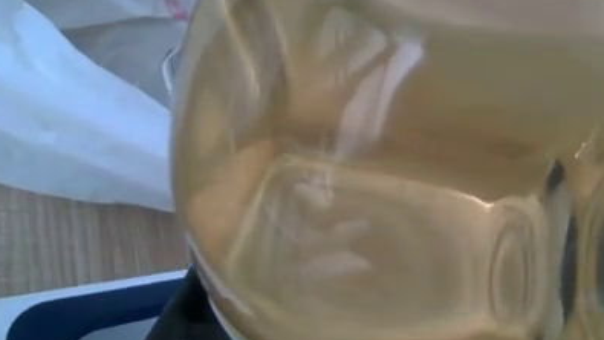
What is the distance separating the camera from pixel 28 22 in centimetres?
16.2

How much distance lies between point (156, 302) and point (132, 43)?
168mm

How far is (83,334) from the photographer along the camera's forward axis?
0.15 meters

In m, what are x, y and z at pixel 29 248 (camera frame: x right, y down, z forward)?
(-0.105, 0.031, 0.210)

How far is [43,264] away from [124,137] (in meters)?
0.07

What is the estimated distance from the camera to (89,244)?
227 millimetres

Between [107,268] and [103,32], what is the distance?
12.6 cm

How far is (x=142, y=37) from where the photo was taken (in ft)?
0.96

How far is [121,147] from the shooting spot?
0.18 metres

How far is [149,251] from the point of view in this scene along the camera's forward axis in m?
0.25

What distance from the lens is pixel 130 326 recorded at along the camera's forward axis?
0.528ft

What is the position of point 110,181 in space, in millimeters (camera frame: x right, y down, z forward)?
(-70, 5, 197)

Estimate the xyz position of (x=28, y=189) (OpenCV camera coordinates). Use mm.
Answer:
(-108, 8, 215)

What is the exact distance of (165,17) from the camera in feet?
1.02

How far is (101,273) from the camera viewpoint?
225 millimetres
